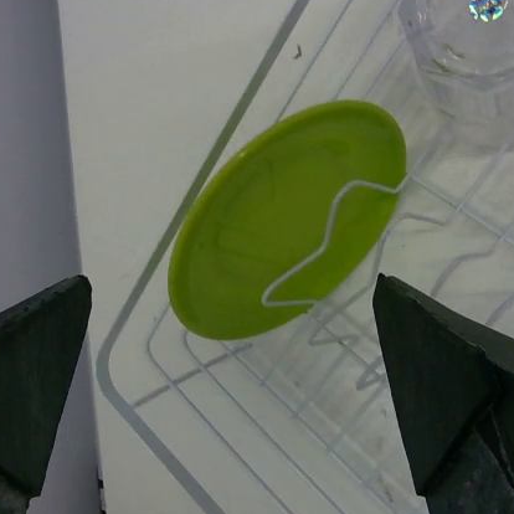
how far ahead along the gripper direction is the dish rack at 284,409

I'd say 5.1 cm.

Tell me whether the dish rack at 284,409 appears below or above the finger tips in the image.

The dish rack at 284,409 appears below the finger tips in the image.

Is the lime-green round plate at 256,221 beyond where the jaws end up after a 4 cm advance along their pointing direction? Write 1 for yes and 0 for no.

1

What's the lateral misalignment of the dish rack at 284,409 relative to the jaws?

3.0 cm right.

